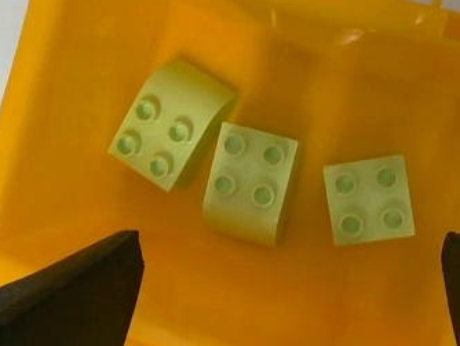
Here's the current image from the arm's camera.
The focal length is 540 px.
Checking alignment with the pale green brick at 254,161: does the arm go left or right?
left
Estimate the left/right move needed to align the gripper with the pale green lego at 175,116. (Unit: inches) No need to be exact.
left: 2
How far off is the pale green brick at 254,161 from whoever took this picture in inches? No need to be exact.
8
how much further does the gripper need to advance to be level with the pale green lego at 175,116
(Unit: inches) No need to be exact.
3
